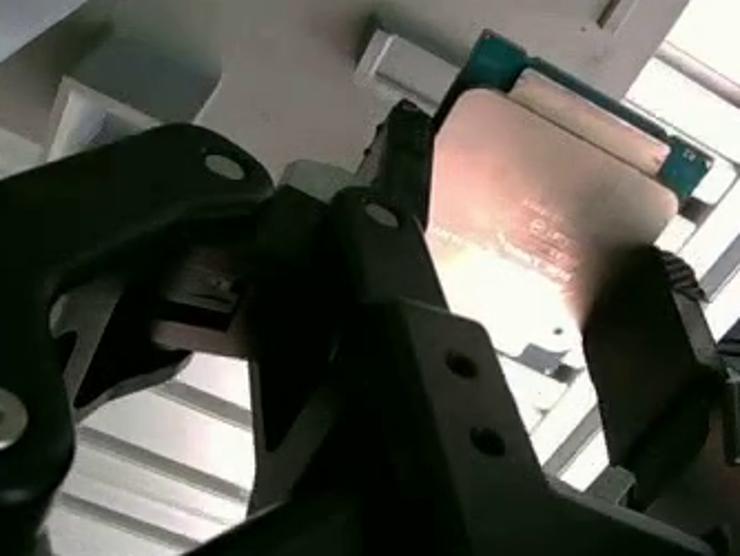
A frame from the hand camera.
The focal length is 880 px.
Which is the closer of the two, the spot at pixel <80, 495> or the cpu at <539, 215>?
Answer: The cpu at <539, 215>.
The spot at pixel <723, 32> or the spot at pixel <676, 189>: which one is nearer the camera?
Answer: The spot at pixel <676, 189>.
Distance of the spot at pixel <608, 235> from the lens in cm?
Answer: 14.7 cm.
Please determine how far apart the cpu at <539, 215> and the spot at pixel <60, 3> are. I need it in cm.
Answer: 12.8 cm.
How far away from the viewer does the spot at pixel <60, 3> sit in cm?
Answer: 20.9 cm.
hey which is further back, the spot at pixel <34, 461> or the spot at pixel <207, 269>
Answer: The spot at pixel <207, 269>.
Next, the distance between the spot at pixel <207, 269> and the spot at pixel <80, 495>. I need it in cm.
Answer: 30.6 cm.
Distance of the spot at pixel <608, 235> relative to the spot at pixel <723, 32> in cm?
Answer: 14.1 cm.
